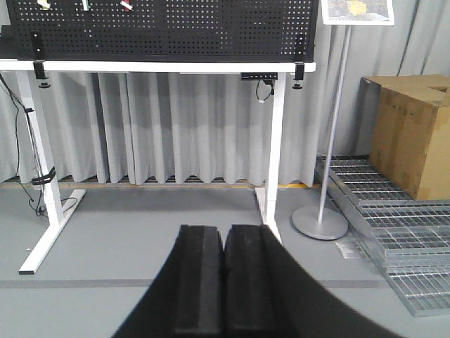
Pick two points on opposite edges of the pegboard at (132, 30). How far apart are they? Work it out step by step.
True size ~ 99.2 cm
Edges: (14, 30), (314, 30)
Size in pixels = 314 - 14 = 300 px
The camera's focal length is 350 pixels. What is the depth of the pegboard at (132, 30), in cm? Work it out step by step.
Distance = focal length * true size / size in pixels = 350 * 99.2 / 300 = 115.7 cm
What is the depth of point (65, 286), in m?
1.385
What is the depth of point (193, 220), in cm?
181.7
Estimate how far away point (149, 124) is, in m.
2.015
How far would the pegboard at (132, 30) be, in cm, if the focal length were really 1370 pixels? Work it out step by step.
Distance = focal length * true size / size in pixels = 1370 * 99.2 / 300 = 453.0 cm
